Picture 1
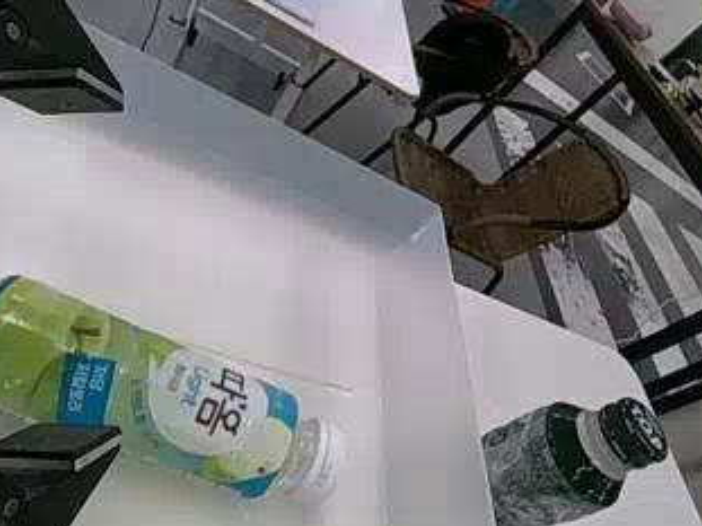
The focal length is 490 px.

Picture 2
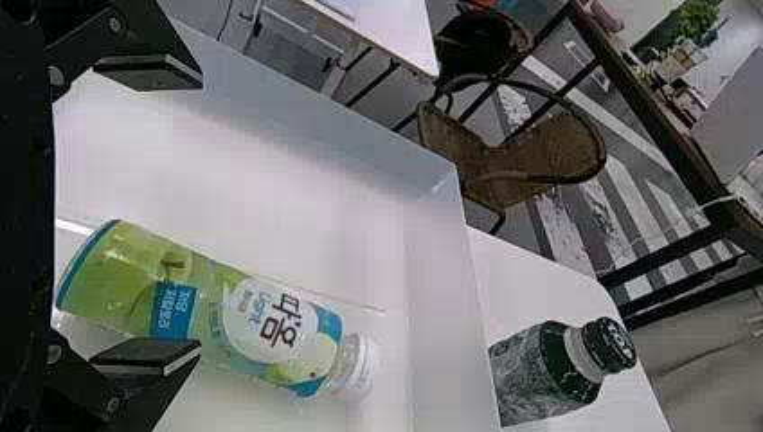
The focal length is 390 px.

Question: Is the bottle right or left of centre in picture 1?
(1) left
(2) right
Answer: 2

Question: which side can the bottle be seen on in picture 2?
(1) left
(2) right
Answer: 2

